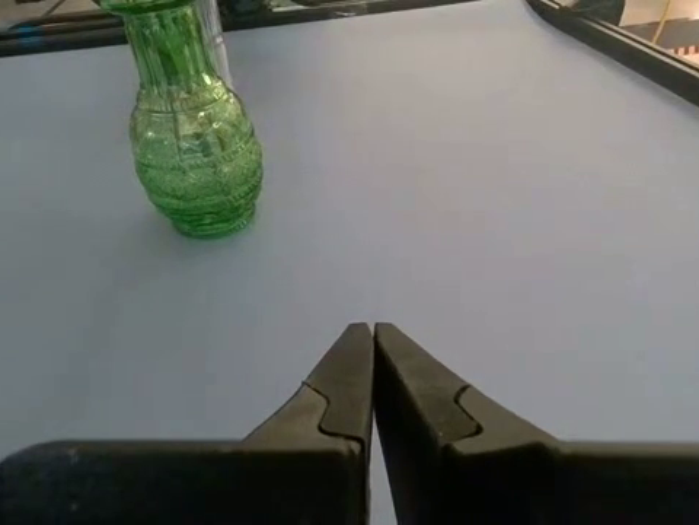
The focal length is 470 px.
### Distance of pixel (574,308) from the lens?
9.5 inches

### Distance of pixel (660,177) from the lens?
12.8 inches

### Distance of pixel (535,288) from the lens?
9.9 inches

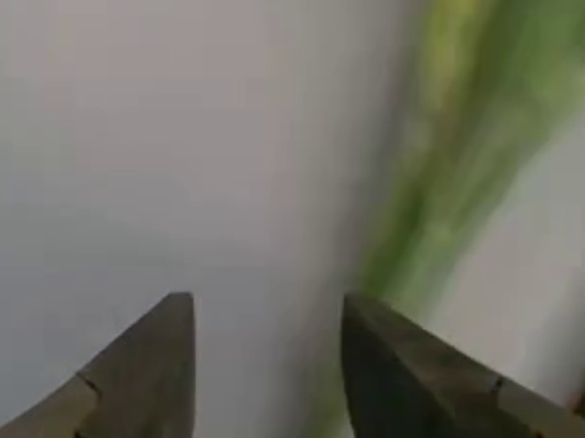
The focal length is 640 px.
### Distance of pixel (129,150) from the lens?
6.3 inches

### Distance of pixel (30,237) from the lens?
6.1 inches

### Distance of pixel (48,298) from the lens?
6.1 inches

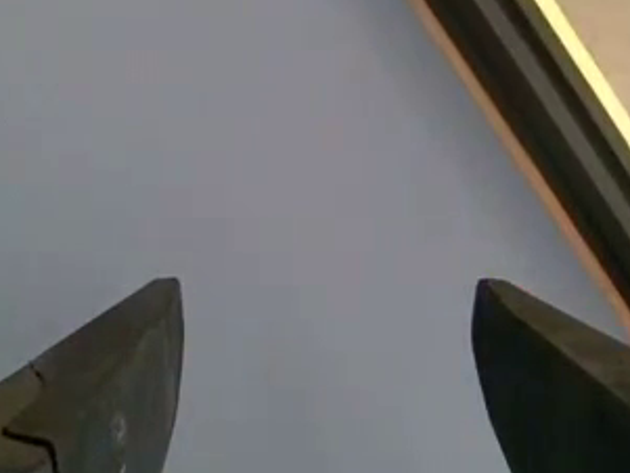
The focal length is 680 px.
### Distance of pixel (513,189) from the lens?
8.9 inches

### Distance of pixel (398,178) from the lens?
8.3 inches

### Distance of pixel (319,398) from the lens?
7.8 inches

